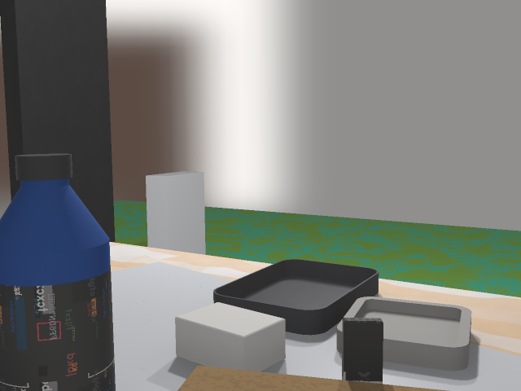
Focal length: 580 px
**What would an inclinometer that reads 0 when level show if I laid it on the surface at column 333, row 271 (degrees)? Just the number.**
90

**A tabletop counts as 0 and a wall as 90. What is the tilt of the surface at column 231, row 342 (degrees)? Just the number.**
90

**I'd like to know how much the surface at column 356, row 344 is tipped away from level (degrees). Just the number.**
90

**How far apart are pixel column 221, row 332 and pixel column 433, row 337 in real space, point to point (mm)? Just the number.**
172

